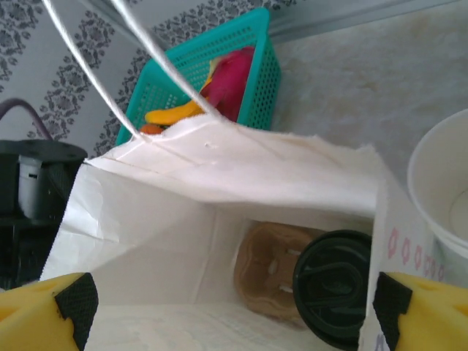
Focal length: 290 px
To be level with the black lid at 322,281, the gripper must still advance 10.4 cm.
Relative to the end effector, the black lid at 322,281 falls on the right.
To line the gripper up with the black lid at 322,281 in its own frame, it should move 7.2 cm right and 10.4 cm down.
